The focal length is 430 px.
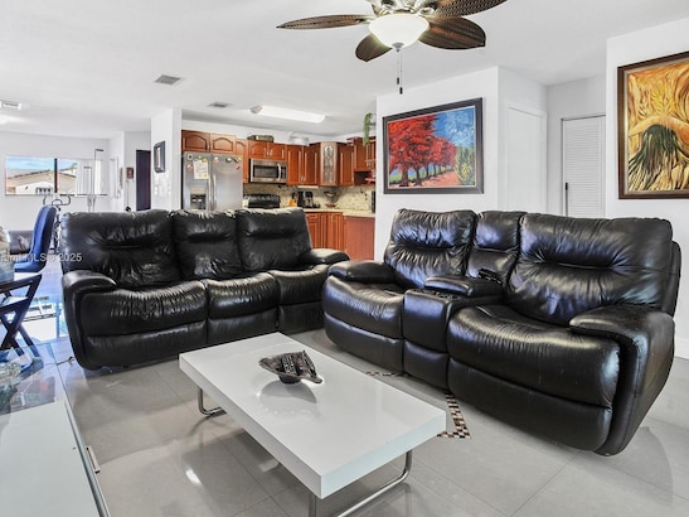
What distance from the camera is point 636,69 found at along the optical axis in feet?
11.3

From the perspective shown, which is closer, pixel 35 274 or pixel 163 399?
pixel 163 399

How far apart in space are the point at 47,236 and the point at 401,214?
117 inches

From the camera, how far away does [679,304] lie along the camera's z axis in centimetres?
340

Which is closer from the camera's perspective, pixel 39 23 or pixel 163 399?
pixel 163 399

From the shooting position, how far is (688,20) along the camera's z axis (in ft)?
10.6

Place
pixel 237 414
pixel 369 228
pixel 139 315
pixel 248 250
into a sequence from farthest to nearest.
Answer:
pixel 369 228, pixel 248 250, pixel 139 315, pixel 237 414

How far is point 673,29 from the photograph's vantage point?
10.8 feet

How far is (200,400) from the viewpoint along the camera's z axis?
2.16m

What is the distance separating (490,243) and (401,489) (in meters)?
1.86

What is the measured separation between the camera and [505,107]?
172 inches

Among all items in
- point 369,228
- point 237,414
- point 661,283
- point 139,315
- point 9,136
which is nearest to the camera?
point 237,414

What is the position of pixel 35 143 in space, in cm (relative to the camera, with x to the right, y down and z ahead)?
(-610, -228, 820)

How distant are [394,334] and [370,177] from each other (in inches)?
221

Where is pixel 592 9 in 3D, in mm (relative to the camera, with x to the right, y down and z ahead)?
(1719, -1729, 3077)

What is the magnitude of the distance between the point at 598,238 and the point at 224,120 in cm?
583

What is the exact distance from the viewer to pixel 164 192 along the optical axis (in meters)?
6.43

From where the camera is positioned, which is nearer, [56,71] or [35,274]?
[35,274]

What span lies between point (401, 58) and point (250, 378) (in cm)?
331

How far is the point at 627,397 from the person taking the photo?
5.78 feet

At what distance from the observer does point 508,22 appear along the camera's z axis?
10.6 feet

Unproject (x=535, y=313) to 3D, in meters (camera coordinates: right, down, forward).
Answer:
(1.14, 0.33, 2.63)

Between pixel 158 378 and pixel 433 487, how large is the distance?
5.87 ft
